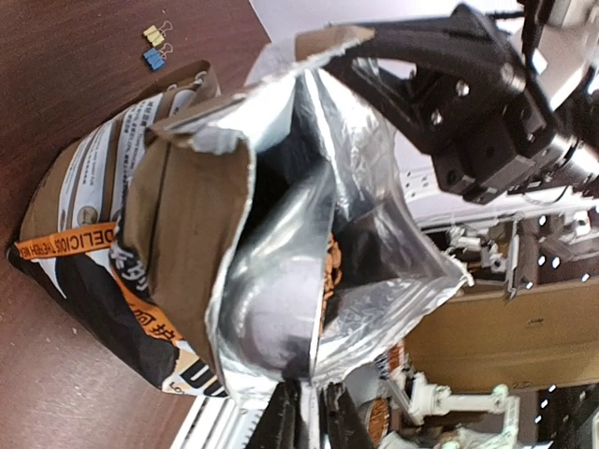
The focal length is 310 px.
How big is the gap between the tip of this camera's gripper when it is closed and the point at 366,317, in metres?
0.054

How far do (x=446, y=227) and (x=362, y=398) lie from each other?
0.481 m

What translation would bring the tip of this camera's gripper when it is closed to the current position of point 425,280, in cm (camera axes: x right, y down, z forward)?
(5.8, -3.0, 5.7)

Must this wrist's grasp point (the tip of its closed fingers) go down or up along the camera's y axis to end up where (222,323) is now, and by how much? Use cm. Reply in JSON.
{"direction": "up", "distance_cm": 2.7}

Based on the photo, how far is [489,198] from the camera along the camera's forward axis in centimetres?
14.2

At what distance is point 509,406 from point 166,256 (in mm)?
1072

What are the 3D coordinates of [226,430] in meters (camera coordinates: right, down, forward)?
(-0.102, 0.245, 0.331)

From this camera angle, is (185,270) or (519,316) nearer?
(185,270)

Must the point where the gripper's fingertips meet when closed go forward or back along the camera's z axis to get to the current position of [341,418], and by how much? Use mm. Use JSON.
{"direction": "back", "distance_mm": 25}

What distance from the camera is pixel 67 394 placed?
0.194m

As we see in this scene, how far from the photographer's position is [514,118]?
0.113 meters

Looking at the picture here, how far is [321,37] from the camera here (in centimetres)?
10.7

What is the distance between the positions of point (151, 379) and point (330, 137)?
18.0 centimetres

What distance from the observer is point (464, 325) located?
8.634 ft

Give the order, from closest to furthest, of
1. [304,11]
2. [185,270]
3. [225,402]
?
[185,270], [225,402], [304,11]

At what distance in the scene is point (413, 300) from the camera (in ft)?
0.475

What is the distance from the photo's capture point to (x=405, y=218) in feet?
0.523

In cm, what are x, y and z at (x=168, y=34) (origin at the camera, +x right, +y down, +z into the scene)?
(-18.9, -26.9, 33.8)

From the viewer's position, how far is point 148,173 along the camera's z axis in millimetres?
85

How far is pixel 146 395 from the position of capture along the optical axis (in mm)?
261

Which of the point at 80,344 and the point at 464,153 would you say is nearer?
the point at 464,153

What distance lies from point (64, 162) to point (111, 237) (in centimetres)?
7.5

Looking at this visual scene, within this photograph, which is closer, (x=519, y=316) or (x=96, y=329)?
(x=96, y=329)

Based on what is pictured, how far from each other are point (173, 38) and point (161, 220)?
39.3 centimetres

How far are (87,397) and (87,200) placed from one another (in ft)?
0.644

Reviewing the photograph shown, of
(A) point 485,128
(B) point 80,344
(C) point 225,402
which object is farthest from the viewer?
(C) point 225,402

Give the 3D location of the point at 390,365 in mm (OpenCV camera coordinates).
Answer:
(195, 310, 684)
